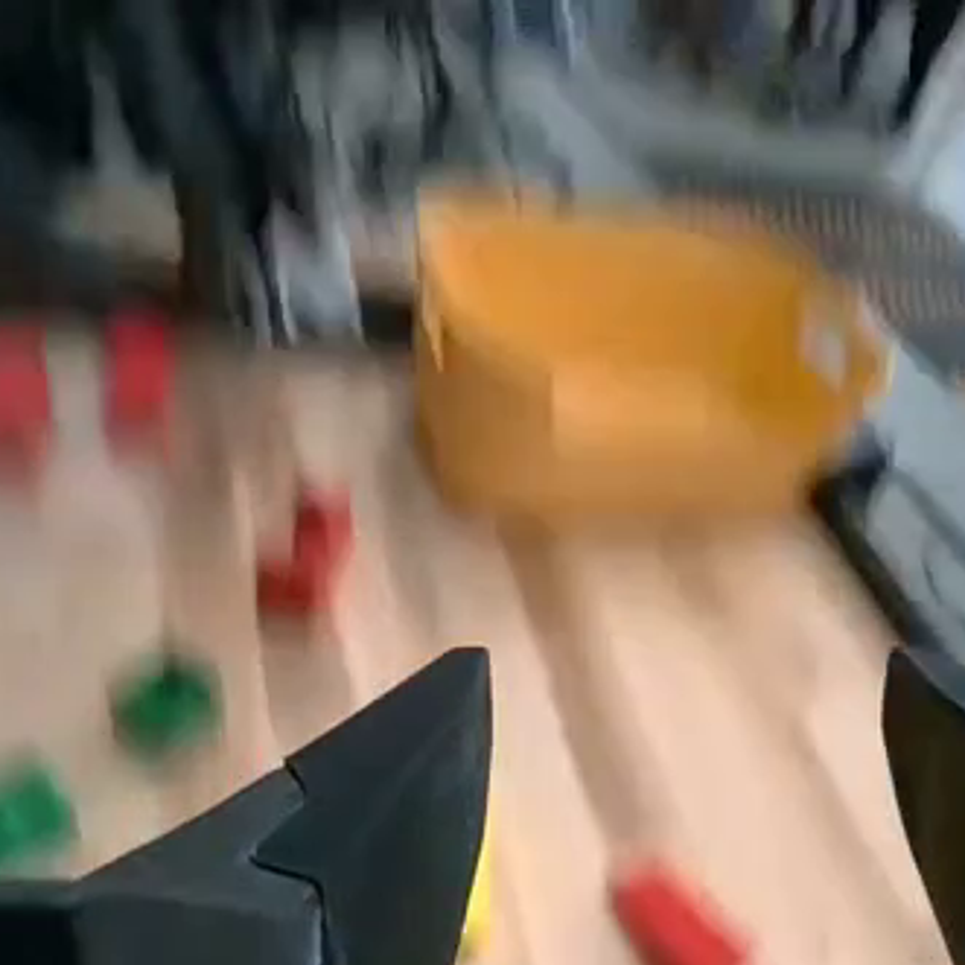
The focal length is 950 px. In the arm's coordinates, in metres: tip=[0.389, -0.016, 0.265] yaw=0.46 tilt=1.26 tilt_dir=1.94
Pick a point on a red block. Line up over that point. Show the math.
Red block: at (689, 948)
Where the gripper would land: below the picture
Offset right in the picture ≈ 0.095 m
Offset up in the picture ≈ 0.108 m
Picture right, in the arm's axes = (cos(yaw), sin(yaw)) = (cos(0.46), sin(0.46)) = (0.896, 0.444)
Picture up, in the arm's axes = (-sin(yaw), cos(yaw)) = (-0.444, 0.896)
Move = offset right × picture right + offset up × picture up = 0.095 × (0.896, 0.444) + 0.108 × (-0.444, 0.896) = (0.037, 0.139) m
Goal = tip + move = (0.389, -0.016) + (0.037, 0.139) = (0.426, 0.123) m
Distance to move = √(0.037² + 0.139²) = 0.144 m
Lined up before the move (within 0.02 m)? 0.144 ≥ 0.02, so no
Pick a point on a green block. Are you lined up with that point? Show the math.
Green block: at (10, 814)
Where the gripper would land: below the picture
Offset right in the picture ≈ -0.157 m
Offset up in the picture ≈ 0.119 m
Picture right, in the arm's axes = (cos(yaw), sin(yaw)) = (cos(0.46), sin(0.46)) = (0.896, 0.444)
Picture up, in the arm's axes = (-sin(yaw), cos(yaw)) = (-0.444, 0.896)
Move = offset right × picture right + offset up × picture up = -0.157 × (0.896, 0.444) + 0.119 × (-0.444, 0.896) = (-0.194, 0.037) m
Goal = tip + move = (0.389, -0.016) + (-0.194, 0.037) = (0.195, 0.021) m
Distance to move = √((-0.194)² + 0.037²) = 0.197 m
Lined up (within 0.02 m)? 0.197 ≥ 0.02, so no
